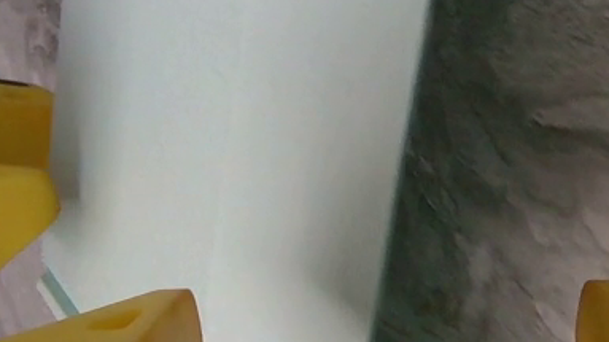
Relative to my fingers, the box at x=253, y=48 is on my left.
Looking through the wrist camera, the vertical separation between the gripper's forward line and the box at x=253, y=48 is 3 cm up.
